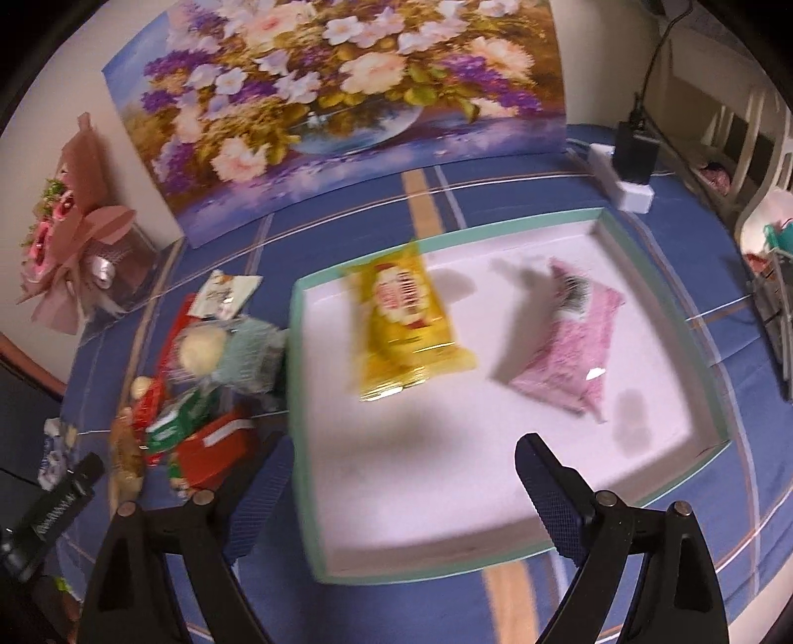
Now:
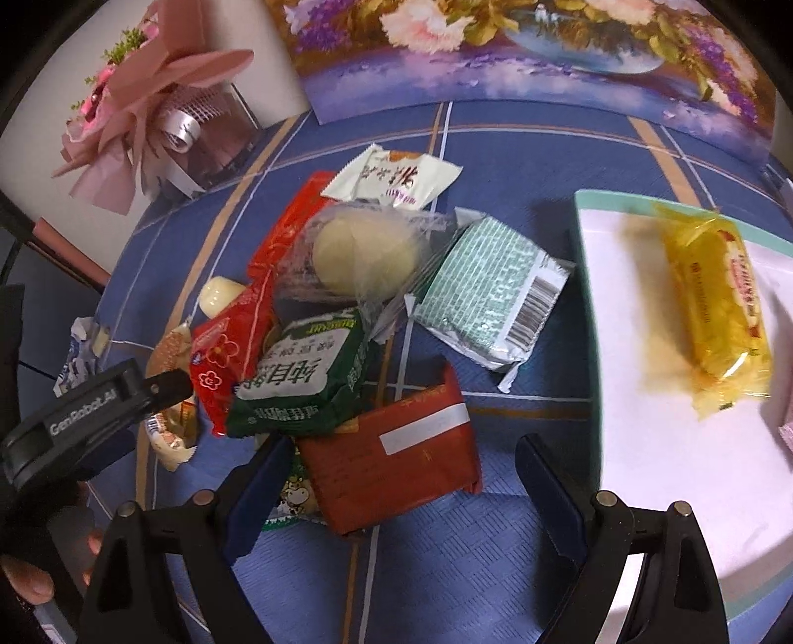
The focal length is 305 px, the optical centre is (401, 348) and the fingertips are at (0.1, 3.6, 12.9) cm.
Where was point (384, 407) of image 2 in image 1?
[202, 429]
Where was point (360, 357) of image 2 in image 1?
[198, 407]
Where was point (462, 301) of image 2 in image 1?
[232, 368]
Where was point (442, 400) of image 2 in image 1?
[227, 419]
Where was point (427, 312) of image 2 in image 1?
[220, 377]
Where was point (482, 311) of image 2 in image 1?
[239, 371]
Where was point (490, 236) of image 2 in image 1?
[246, 329]
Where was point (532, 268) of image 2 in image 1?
[265, 341]
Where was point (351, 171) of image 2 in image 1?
[202, 295]
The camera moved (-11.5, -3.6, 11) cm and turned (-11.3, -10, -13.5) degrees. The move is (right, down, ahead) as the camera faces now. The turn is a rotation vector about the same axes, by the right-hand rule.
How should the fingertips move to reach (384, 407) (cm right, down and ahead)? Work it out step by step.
Match in image 1: (202, 429)
Lens distortion: too large to triangulate
Depth ≈ 11.3 cm
Right of the camera = (x - centre x) × depth / focal length = (384 - 401) × 11.3 / 305 = -0.6 cm
Down from the camera = (y - centre y) × depth / focal length = (407 - 348) × 11.3 / 305 = 2.2 cm
Offset = (right, down, depth) - fingertips = (-0.6, 2.2, 11.3) - (0.1, 3.6, 12.9) = (-0.7, -1.4, -1.6) cm
Between the fingers? maybe
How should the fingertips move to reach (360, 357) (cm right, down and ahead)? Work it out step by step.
Match in image 1: (198, 407)
Lens distortion: too large to triangulate
Depth ≈ 12.4 cm
Right of the camera = (x - centre x) × depth / focal length = (360 - 401) × 12.4 / 305 = -1.7 cm
Down from the camera = (y - centre y) × depth / focal length = (357 - 348) × 12.4 / 305 = 0.4 cm
Offset = (right, down, depth) - fingertips = (-1.7, 0.4, 12.4) - (0.1, 3.6, 12.9) = (-1.8, -3.2, -0.5) cm
Between the fingers? no
